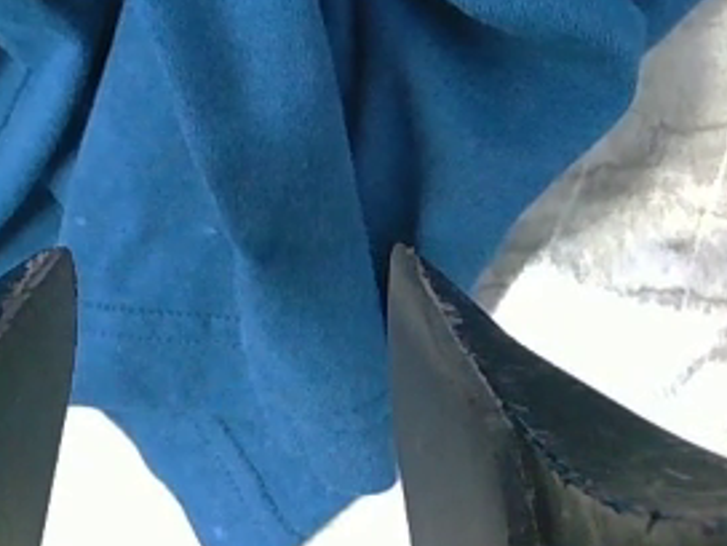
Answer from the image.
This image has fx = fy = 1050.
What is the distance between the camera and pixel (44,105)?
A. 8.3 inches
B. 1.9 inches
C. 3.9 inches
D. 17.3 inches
A. 8.3 inches

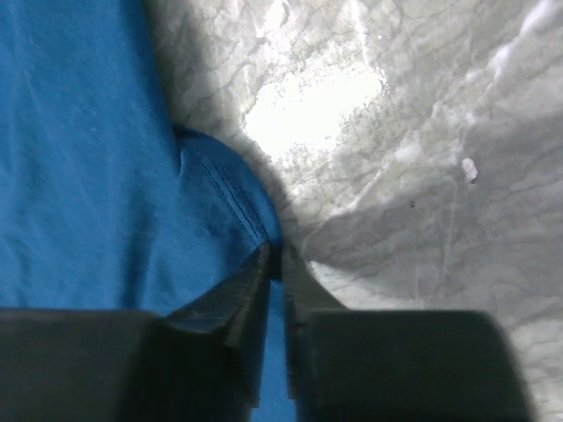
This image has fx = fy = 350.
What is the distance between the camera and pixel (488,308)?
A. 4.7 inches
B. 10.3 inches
A. 4.7 inches

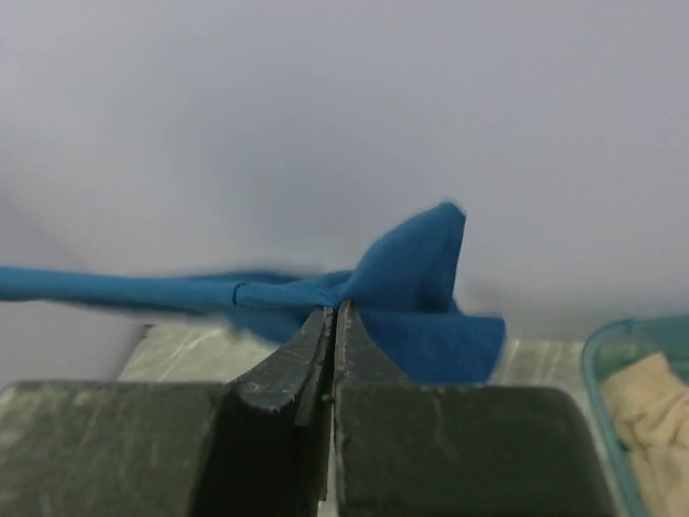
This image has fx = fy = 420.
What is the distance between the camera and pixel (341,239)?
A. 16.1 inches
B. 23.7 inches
B. 23.7 inches

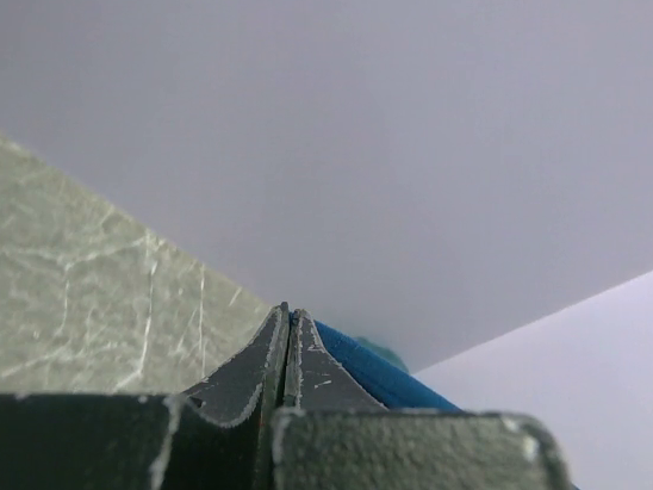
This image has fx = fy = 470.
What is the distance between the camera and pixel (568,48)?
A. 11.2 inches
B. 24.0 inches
B. 24.0 inches

